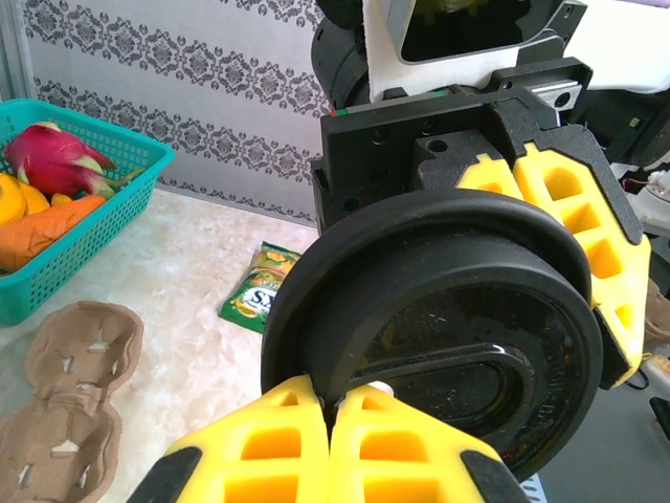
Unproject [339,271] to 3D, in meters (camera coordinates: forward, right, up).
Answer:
(0.089, 0.003, -0.004)

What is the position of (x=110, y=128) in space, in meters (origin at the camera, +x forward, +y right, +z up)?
(0.639, -0.340, 0.198)

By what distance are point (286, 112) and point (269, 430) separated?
709mm

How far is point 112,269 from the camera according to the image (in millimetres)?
563

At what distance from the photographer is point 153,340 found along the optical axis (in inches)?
19.62

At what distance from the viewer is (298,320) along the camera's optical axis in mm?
93

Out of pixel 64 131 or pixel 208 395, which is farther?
pixel 64 131

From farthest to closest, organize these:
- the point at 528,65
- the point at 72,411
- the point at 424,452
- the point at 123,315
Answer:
the point at 123,315 > the point at 72,411 > the point at 528,65 > the point at 424,452

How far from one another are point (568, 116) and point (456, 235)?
0.351ft

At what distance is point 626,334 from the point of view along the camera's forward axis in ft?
0.327

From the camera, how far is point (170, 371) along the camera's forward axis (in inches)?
18.67

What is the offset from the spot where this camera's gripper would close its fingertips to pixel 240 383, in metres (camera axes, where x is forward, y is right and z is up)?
(0.394, -0.105, -0.117)

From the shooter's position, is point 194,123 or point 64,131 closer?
point 64,131

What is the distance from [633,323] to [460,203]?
0.060 m

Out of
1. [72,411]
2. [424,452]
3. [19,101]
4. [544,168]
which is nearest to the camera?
[424,452]

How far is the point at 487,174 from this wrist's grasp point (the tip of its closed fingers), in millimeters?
75

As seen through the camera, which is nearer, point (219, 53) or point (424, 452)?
point (424, 452)

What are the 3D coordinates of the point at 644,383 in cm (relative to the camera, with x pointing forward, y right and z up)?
(68.1, 52.9, -21.4)

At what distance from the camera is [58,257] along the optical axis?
45.8cm

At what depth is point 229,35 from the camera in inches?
25.44

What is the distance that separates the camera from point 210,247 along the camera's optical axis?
2.135 ft

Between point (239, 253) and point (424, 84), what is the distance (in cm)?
54.9

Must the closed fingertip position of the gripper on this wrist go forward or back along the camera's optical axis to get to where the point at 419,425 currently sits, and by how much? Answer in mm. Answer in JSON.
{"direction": "back", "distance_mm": 22}

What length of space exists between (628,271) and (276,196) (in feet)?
2.471

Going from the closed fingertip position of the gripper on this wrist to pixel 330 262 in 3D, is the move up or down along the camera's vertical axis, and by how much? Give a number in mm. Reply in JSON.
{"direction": "up", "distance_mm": 33}

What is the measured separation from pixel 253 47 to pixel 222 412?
0.545 metres

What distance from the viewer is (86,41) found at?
0.660 metres
